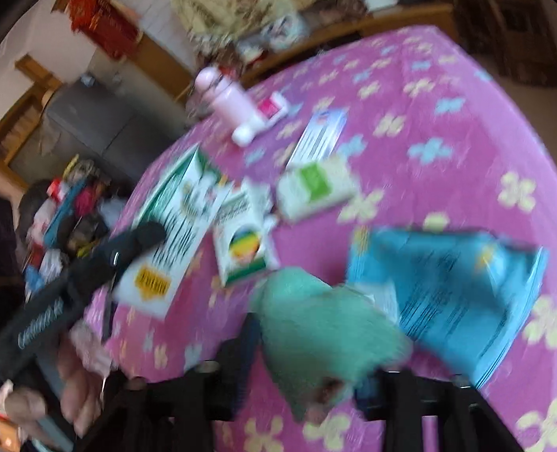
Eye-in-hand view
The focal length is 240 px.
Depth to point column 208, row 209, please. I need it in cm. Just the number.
17.5
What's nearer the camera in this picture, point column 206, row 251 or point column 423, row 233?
point column 423, row 233
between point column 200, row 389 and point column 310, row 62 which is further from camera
point column 310, row 62
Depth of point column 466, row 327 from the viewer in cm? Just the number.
8.9
